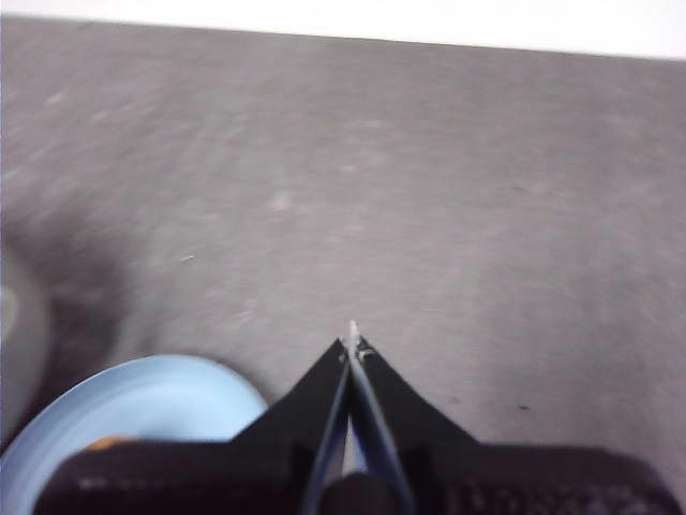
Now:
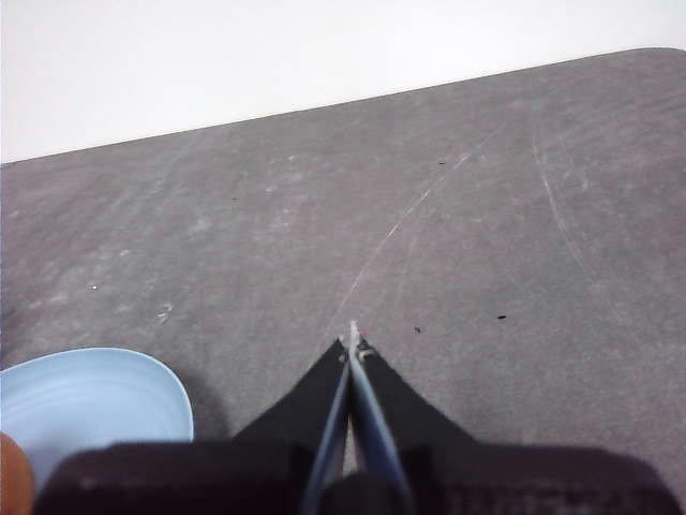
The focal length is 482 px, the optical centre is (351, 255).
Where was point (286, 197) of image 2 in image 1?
[365, 188]
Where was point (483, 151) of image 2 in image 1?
[565, 185]
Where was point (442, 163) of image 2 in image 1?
[520, 189]
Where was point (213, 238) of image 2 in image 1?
[294, 224]
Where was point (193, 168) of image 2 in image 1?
[276, 106]
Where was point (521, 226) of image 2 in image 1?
[572, 308]
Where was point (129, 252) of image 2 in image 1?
[216, 217]
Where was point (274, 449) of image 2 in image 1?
on the gripper
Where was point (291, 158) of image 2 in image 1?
[375, 124]
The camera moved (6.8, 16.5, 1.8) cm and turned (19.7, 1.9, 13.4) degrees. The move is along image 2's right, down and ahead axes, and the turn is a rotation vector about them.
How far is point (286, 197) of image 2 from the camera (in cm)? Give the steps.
In image 1: (365, 188)
Lens distortion: small
Without the rotation = (365, 188) rotated by (-19.7, -1.9, -13.4) degrees = (353, 354)
Shift in y = 354 - 197 = 157 px
Pixels from centre = 354 - 255 = 99 px
Depth = (focal length * move down - pixels from centre * move ahead) / shift = (482 * 16.5 - 99 * 1.8) / 157 = (7953 - 178.2) / 157 = 7774.8 / 157 = 49.5 cm
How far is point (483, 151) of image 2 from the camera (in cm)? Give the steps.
In image 1: (565, 185)
Lens distortion: small
Without the rotation = (565, 185) rotated by (-19.7, -1.9, -13.4) degrees = (542, 305)
Shift in y = 305 - 151 = 154 px
Pixels from centre = 305 - 255 = 50 px
Depth = (focal length * move down - pixels from centre * move ahead) / shift = (482 * 16.5 - 50 * 1.8) / 154 = (7953 - 90) / 154 = 7863 / 154 = 51.1 cm
